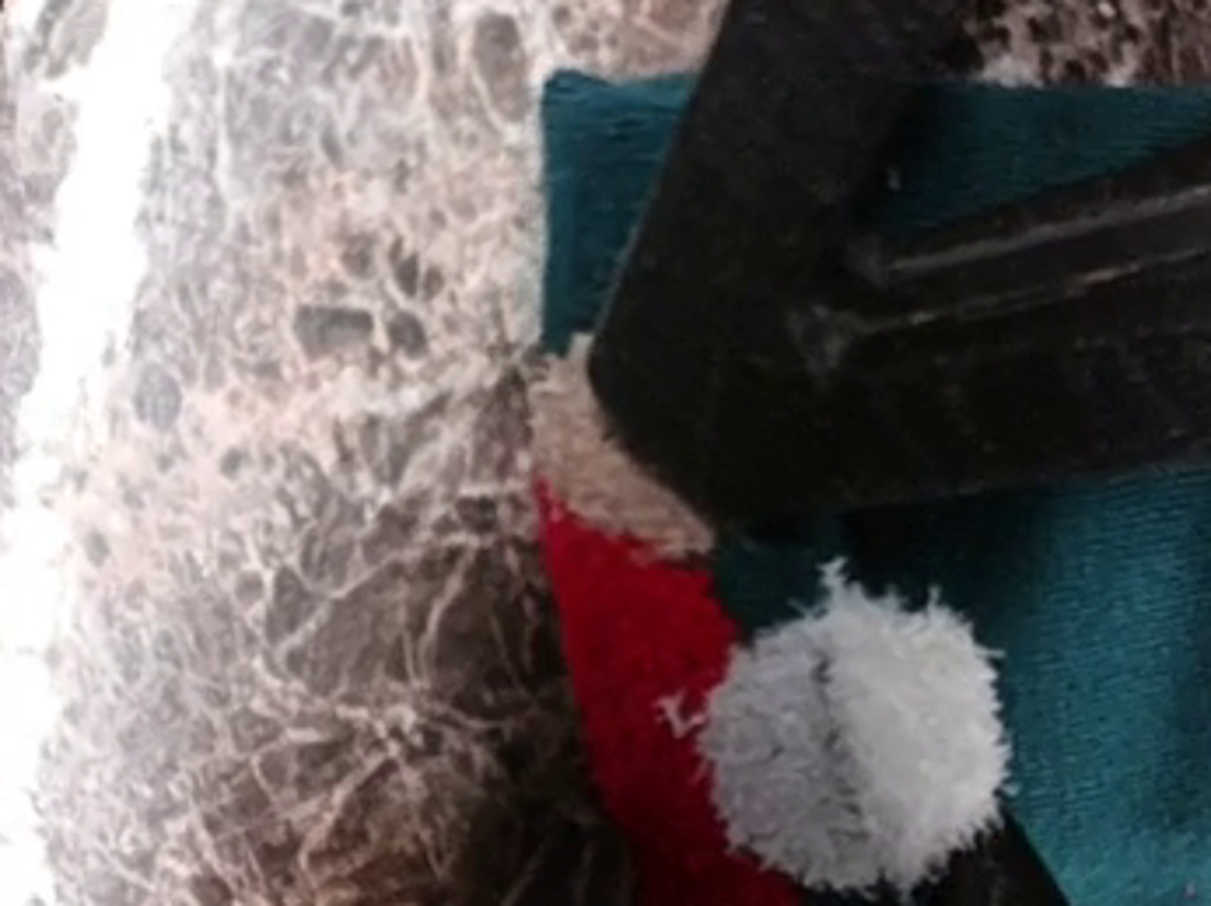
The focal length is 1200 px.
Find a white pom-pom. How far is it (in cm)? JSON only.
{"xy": [855, 746], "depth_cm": 7.8}
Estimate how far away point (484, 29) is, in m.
0.083
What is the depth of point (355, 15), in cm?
8.0
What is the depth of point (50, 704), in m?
0.078
